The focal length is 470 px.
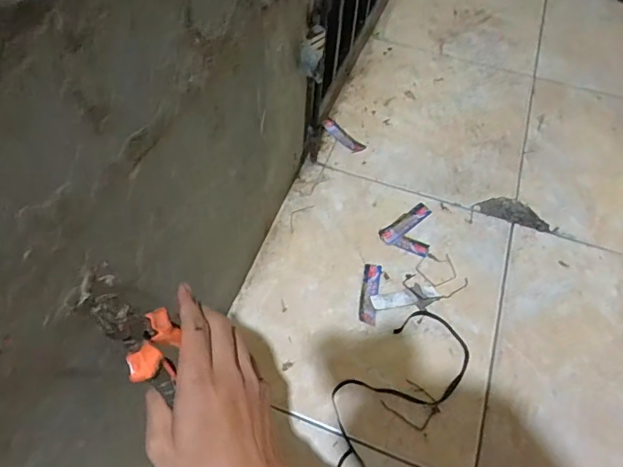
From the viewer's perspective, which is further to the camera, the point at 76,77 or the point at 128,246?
the point at 128,246

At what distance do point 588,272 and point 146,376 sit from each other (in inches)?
25.49

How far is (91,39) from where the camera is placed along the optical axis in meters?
0.235

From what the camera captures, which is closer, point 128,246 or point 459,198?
point 128,246

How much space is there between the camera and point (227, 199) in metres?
0.495

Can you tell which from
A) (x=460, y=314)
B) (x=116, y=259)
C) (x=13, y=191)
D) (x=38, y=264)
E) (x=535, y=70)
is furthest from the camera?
(x=535, y=70)

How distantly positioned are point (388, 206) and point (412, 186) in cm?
6.7

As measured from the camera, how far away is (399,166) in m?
0.811

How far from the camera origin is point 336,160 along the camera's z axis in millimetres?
814

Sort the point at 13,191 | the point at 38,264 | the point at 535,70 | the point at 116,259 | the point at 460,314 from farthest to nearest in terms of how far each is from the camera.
the point at 535,70
the point at 460,314
the point at 116,259
the point at 38,264
the point at 13,191

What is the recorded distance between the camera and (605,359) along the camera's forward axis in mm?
627

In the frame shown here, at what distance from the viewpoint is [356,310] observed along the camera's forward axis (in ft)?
2.122

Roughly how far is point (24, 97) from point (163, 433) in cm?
23.7

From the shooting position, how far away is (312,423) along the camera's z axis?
564mm

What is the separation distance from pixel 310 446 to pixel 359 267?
252 millimetres

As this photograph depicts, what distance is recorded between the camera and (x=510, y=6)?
113.6 centimetres

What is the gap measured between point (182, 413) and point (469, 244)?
0.532 m

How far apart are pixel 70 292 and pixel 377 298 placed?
446 mm

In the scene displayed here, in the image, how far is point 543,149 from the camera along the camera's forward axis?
85.9cm

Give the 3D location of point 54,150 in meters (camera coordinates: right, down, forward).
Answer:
(-0.132, -0.043, 0.239)

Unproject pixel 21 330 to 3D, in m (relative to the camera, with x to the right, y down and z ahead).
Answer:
(-0.159, 0.053, 0.253)

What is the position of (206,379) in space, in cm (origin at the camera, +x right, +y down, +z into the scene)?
(-7.5, 10.4, 33.4)

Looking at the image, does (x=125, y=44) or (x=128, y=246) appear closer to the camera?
(x=125, y=44)
